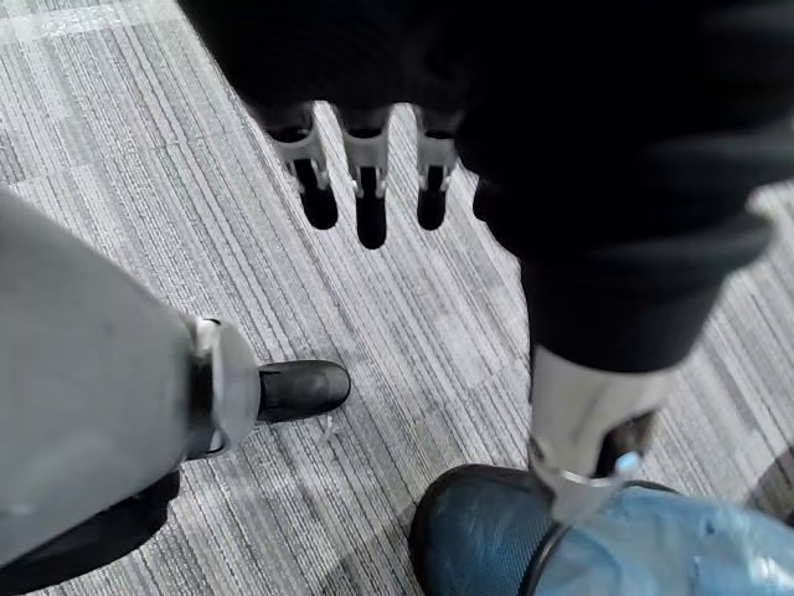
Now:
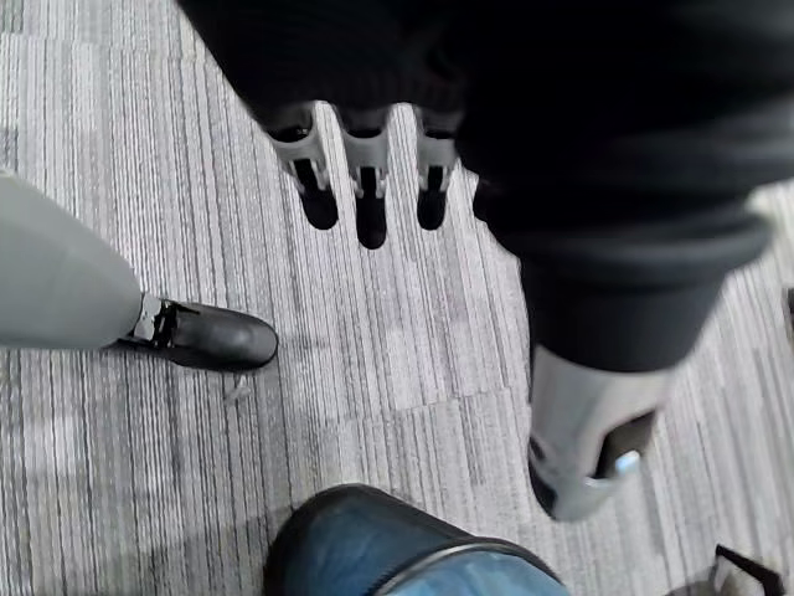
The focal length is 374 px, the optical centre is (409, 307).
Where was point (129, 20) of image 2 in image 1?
[106, 130]
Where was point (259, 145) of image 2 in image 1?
[263, 198]
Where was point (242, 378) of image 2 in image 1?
[332, 412]
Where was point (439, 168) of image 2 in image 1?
on the gripper
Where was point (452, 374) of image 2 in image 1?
[506, 338]
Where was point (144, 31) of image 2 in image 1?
[125, 133]
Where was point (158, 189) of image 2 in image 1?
[196, 273]
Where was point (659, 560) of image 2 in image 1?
[755, 435]
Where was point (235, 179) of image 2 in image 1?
[255, 237]
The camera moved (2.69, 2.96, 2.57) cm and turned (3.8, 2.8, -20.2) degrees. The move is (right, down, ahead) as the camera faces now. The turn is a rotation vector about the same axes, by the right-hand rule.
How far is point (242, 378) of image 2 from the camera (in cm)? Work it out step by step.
Match in image 1: (332, 412)
Lens distortion: small
With the camera's turn undone = (332, 412) rotated by (-3.8, -2.8, 20.2) degrees = (274, 403)
Disparity in x = 274 - 242 = 32 px
Pixels from centre = 274 - 409 = -135 px
Depth = (focal length × move right - pixels from centre × move ahead) / disparity = (374 × 2.69 - (-135) × 2.57) / 32 = (1006.06 - (-346.95)) / 32 = 1353.01 / 32 = 42.3 cm
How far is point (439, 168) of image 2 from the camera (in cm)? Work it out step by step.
Match in image 1: it moves with the camera, so can't triangulate
Depth by eye ≈ 15.0 cm
